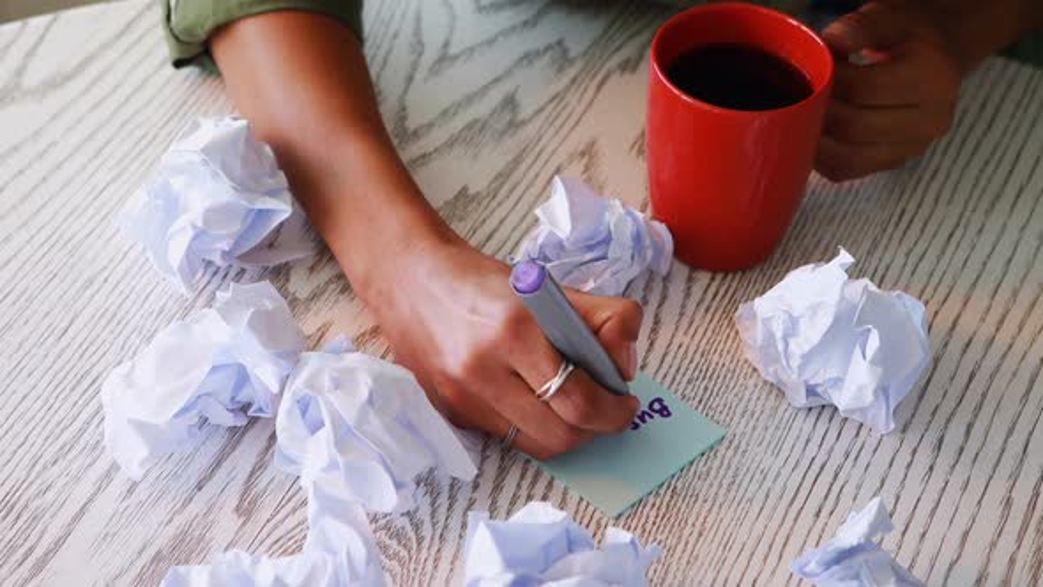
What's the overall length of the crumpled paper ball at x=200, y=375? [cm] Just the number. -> 9.7
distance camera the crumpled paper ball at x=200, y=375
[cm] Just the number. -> 74.8
